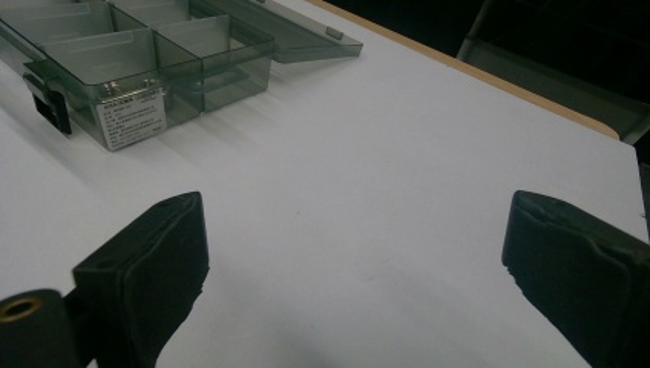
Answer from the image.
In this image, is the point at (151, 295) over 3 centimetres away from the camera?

yes

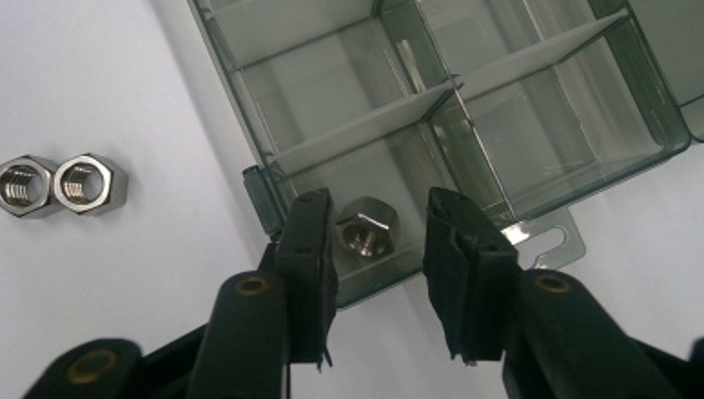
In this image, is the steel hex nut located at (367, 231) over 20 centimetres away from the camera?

no

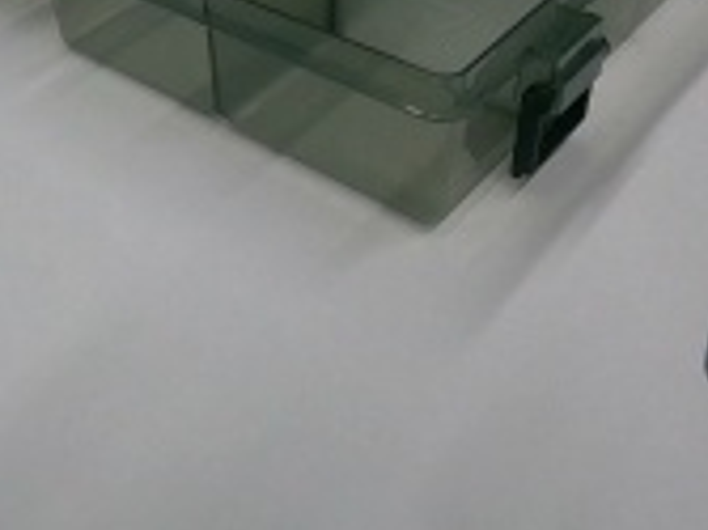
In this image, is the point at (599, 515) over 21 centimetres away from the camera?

no

